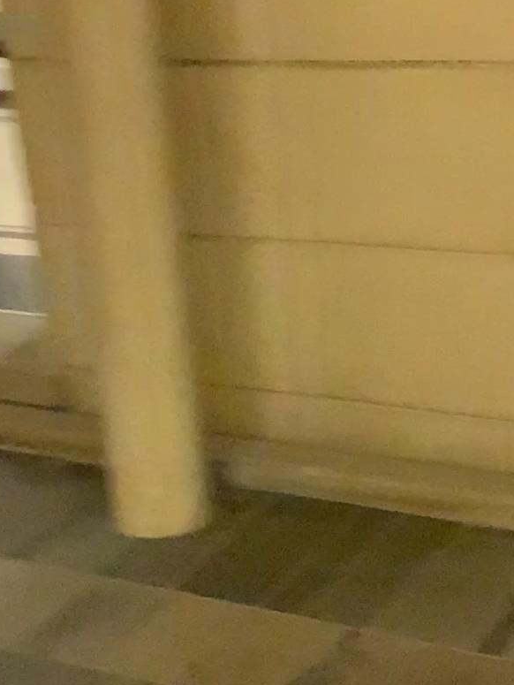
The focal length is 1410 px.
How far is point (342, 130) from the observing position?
128 inches

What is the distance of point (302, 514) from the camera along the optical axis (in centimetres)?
315

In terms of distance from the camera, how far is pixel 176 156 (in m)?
3.45

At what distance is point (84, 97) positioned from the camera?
2908 mm

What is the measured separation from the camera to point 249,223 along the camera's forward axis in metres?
3.45

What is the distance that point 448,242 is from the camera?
3.19 meters

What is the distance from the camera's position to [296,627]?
8.80 feet

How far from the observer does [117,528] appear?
3.11 metres

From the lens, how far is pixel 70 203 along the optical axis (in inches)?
146
